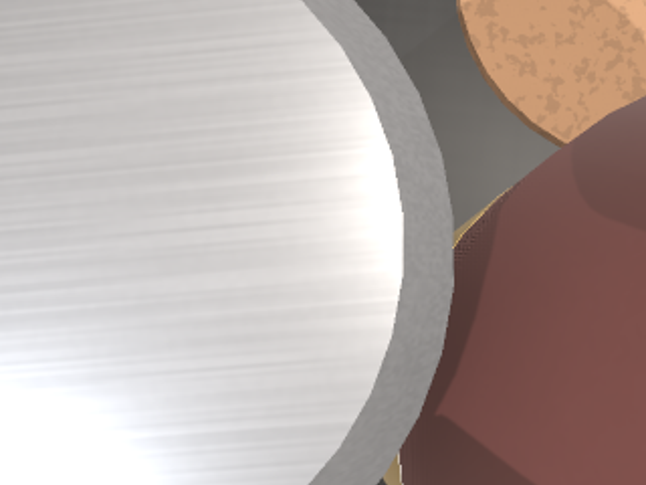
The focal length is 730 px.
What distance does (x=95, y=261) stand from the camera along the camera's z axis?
0.152ft

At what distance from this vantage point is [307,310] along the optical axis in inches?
1.82

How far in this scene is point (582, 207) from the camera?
54mm

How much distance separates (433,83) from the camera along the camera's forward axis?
18.8cm

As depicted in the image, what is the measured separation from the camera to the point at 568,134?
0.183 metres

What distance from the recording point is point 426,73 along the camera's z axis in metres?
0.189

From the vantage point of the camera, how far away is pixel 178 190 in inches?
1.85

